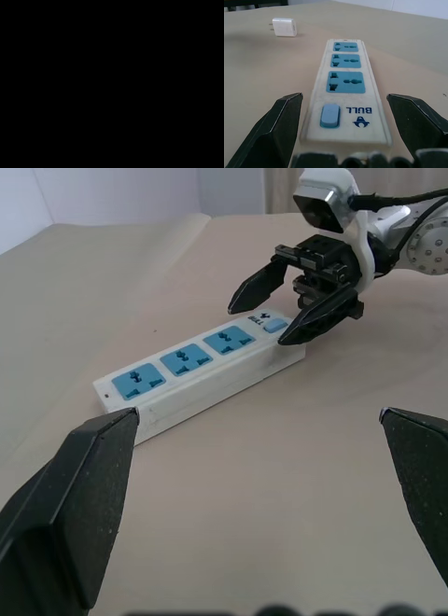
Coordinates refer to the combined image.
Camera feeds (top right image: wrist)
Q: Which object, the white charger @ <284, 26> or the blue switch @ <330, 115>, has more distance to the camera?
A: white charger
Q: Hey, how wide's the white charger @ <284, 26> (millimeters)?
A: 49
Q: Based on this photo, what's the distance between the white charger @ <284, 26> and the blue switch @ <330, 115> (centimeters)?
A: 27.4
